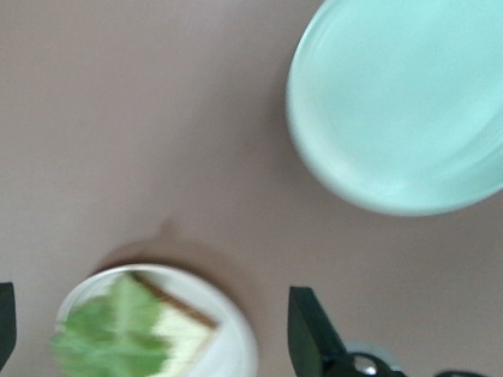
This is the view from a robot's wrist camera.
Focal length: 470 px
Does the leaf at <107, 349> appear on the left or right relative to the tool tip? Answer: Looks like left.
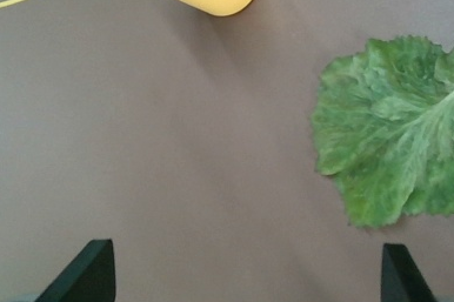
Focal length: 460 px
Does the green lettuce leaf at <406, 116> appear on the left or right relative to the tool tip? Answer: Looks like right.
